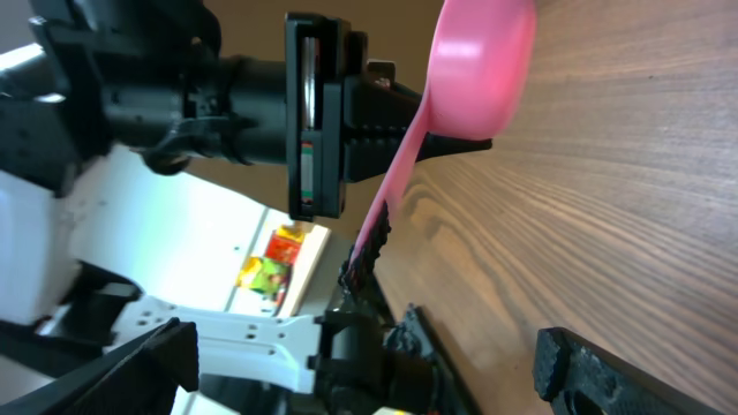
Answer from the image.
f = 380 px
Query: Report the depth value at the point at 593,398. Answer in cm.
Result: I'd estimate 7.6 cm.
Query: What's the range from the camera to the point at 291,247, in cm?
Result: About 231.1 cm from the camera.
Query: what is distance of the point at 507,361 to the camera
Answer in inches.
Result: The depth is 14.3 in.
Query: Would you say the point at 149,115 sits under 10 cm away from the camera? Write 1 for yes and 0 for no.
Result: 0
